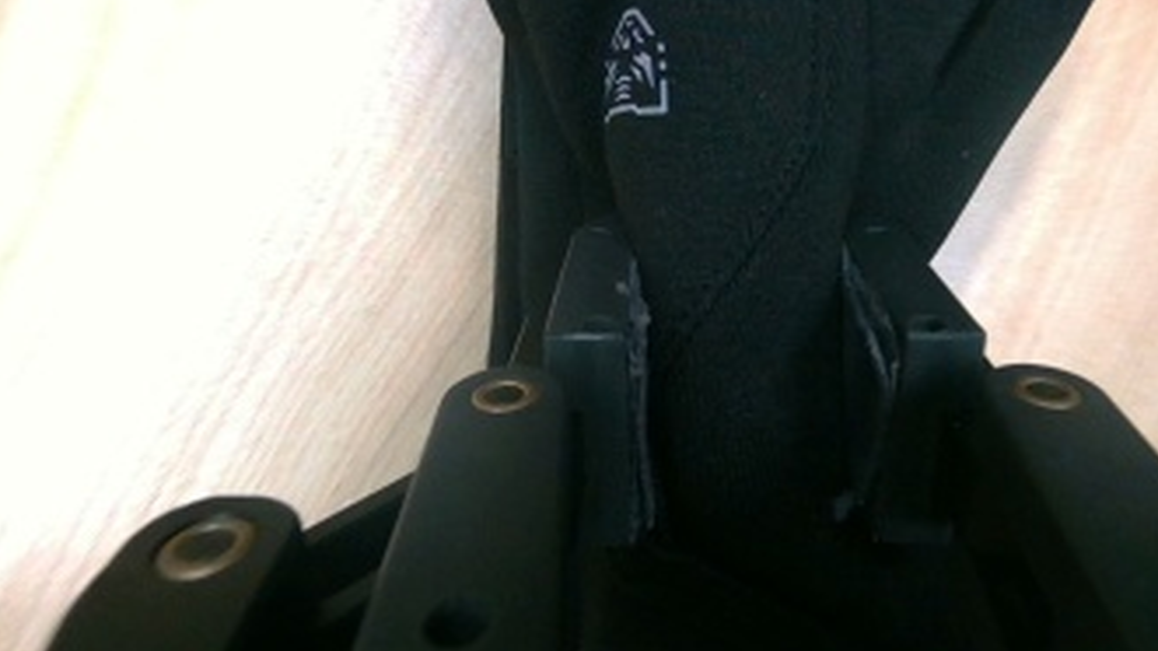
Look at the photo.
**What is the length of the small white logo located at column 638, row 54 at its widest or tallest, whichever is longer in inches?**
0.5 inches

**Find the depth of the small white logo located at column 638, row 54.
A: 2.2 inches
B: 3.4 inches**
B

